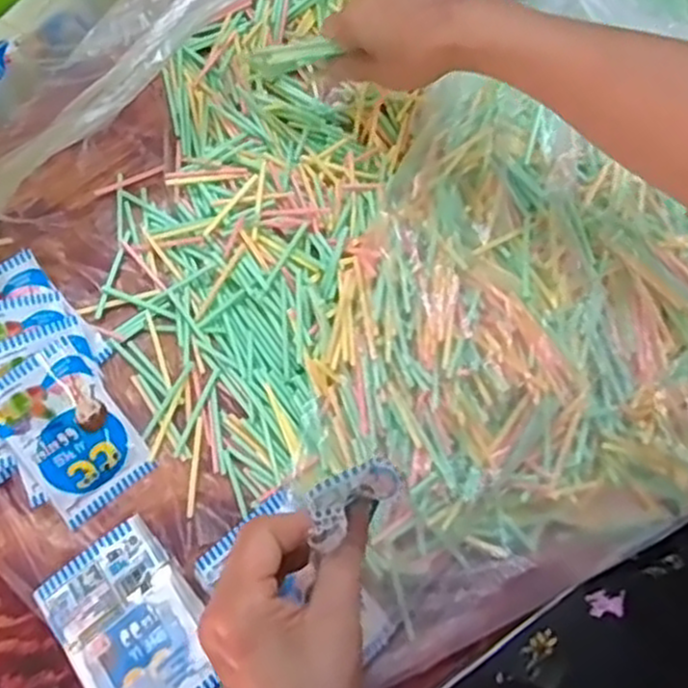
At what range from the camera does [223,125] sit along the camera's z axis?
20.81 inches

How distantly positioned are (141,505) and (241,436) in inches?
2.97

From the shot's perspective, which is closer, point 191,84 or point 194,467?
point 194,467

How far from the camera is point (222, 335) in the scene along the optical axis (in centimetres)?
50.0

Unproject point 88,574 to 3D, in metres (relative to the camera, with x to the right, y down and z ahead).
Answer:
(-0.151, 0.132, 0.455)

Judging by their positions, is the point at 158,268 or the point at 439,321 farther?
the point at 158,268

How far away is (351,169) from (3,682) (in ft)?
1.259

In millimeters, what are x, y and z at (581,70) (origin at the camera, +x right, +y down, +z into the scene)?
(116, -134, 348)

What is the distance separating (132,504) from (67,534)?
0.143 feet

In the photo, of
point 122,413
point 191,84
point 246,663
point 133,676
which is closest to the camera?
point 246,663

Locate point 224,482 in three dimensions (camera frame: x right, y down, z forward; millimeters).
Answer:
(-76, 84, 485)

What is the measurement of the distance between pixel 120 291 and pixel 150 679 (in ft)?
0.772

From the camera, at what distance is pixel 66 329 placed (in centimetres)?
48.5

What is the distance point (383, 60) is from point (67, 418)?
0.297 meters

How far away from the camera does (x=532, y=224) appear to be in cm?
48.0

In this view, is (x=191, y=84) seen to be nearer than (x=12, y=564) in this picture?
No

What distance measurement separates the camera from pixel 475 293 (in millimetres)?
461

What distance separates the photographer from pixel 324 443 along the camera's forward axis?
47.2 cm

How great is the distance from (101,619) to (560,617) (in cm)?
25.8

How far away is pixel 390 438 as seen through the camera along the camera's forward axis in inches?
18.46

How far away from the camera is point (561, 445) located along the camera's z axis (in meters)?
0.459

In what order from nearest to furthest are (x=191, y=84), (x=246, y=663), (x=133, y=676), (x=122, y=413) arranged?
(x=246, y=663), (x=133, y=676), (x=122, y=413), (x=191, y=84)

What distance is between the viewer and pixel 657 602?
0.411 metres
